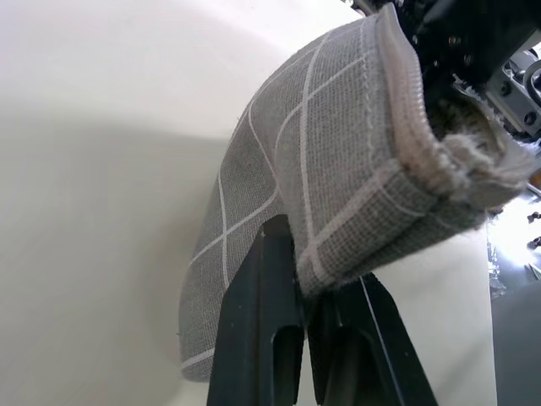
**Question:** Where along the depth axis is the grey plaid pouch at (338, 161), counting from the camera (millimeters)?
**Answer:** roughly 64 millimeters

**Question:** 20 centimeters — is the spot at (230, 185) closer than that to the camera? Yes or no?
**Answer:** yes

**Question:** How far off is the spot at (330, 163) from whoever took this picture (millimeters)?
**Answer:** roughly 66 millimeters

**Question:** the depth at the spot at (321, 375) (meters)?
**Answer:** roughly 0.064 meters

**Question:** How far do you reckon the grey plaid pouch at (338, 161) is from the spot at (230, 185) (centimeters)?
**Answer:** roughly 7.4 centimeters

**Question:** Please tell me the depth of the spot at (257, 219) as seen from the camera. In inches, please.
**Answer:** roughly 4.2 inches

